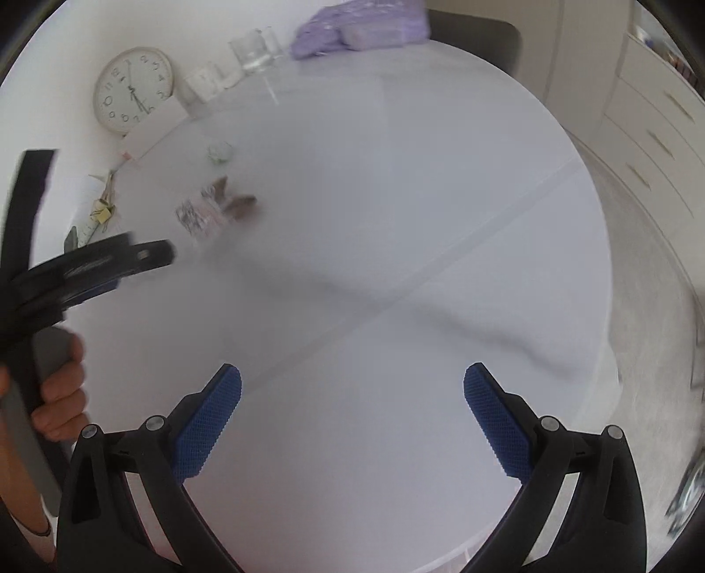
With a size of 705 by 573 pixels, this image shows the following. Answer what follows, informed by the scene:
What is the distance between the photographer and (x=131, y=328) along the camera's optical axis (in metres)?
0.287

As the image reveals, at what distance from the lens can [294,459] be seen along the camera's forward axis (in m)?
0.196

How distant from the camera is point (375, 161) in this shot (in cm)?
28.8

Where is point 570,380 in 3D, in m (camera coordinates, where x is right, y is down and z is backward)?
(0.189, 0.077, -0.169)

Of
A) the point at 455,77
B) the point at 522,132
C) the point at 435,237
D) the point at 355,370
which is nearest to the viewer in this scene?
the point at 355,370

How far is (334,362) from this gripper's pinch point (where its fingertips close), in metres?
0.095

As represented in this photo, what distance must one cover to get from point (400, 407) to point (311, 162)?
0.287 m

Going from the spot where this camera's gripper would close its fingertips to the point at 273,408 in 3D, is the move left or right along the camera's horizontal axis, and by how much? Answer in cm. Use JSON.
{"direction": "left", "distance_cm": 6.9}

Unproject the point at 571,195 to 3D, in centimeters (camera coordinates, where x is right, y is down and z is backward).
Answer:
(25.5, -11.0, -22.5)

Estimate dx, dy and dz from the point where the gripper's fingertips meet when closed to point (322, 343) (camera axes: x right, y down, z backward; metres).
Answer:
(-0.026, 0.008, -0.099)

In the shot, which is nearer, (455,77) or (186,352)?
(186,352)

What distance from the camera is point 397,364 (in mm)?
209

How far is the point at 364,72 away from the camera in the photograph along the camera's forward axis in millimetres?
383

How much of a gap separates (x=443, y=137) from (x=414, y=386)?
285 millimetres

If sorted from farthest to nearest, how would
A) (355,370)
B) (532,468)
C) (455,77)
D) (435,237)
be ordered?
(455,77), (435,237), (355,370), (532,468)

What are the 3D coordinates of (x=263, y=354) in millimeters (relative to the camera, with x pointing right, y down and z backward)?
(-80, 58, -235)

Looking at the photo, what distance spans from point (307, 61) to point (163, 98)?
38.0 cm

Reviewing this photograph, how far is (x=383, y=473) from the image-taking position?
0.180 metres

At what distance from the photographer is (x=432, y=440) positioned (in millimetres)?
182

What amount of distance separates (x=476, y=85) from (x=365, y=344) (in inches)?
17.48

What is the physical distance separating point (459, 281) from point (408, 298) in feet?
0.157

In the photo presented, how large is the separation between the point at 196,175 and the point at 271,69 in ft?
1.245

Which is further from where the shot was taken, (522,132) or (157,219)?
(157,219)

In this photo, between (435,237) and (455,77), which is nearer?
(435,237)

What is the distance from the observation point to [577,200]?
221 millimetres

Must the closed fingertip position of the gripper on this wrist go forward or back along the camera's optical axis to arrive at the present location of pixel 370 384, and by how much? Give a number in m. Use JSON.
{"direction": "forward", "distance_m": 0.079}

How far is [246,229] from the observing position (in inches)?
11.47
